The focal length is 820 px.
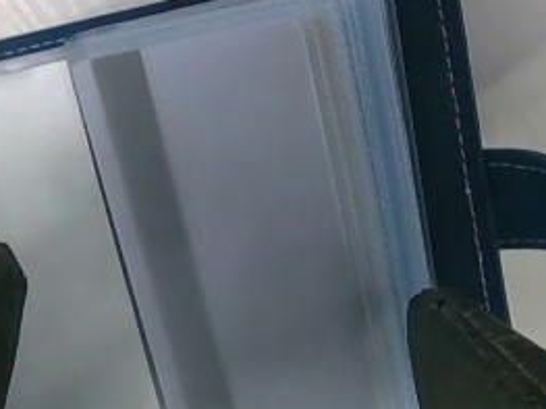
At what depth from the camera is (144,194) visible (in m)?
0.176

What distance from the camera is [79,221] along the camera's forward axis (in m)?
0.180

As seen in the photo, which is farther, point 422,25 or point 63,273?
point 63,273

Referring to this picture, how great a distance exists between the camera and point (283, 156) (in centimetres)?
16.1

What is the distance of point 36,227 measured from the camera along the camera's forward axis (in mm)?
179

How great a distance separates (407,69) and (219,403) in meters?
0.089

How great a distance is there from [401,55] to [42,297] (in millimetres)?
95

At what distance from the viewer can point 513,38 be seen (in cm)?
20.5

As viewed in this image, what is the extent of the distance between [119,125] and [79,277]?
0.119ft

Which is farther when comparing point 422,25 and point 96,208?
point 96,208

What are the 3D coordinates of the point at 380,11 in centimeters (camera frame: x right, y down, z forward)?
(1.9, -3.5, 14.7)

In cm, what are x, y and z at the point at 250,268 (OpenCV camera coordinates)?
(-0.5, 1.4, 17.2)

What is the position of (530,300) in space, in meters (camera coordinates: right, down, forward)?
(0.069, 0.026, 0.222)

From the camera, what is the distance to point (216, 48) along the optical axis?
0.158 meters

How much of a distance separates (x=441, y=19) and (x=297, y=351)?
74 millimetres

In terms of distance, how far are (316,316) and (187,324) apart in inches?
1.25

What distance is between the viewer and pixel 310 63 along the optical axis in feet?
0.501

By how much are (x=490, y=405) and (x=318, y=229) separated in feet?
0.211

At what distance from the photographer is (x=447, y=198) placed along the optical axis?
0.516 feet

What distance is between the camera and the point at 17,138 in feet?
0.578
